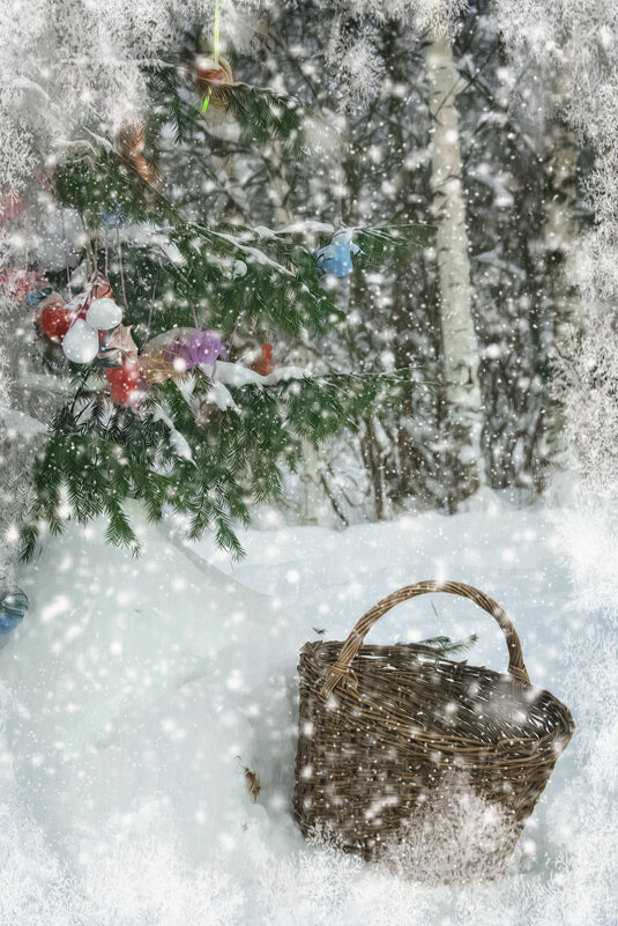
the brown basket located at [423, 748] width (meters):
0.41
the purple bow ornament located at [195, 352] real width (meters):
0.11
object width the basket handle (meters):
0.28
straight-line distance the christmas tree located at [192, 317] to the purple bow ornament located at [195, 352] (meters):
0.23
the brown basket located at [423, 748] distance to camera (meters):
1.74
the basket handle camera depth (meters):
1.85
